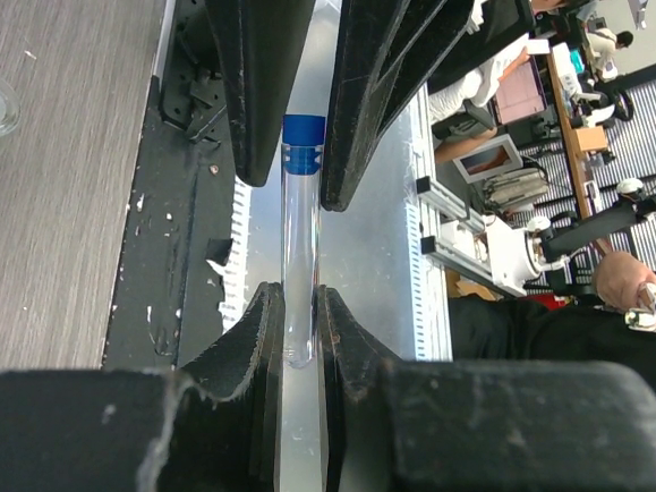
Grasp planning: width of the blue-capped test tube? Measure in inches.

0.4in

Longest visible extent of the blue-capped test tube? Measure in inches.

3.1in

Estimate depth: the blue-capped test tube. Measure in inches.

5.0in

